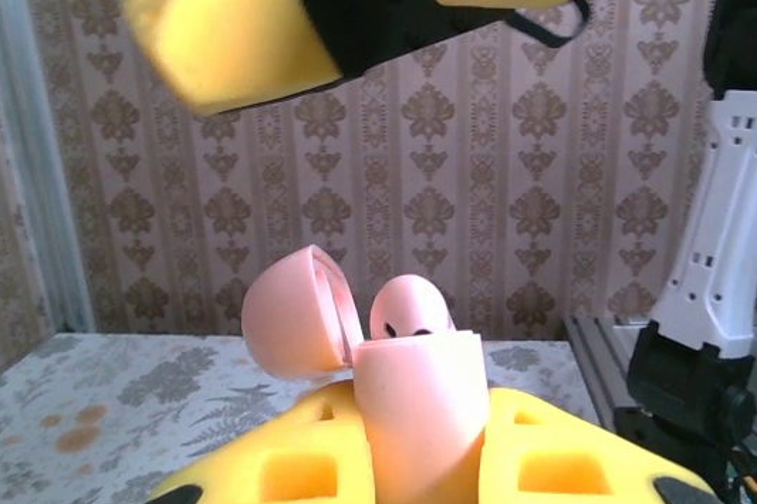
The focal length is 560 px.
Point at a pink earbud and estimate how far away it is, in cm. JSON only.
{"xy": [409, 307], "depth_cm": 8.6}
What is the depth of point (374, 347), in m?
0.078
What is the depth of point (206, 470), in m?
0.065
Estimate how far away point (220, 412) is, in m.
0.594
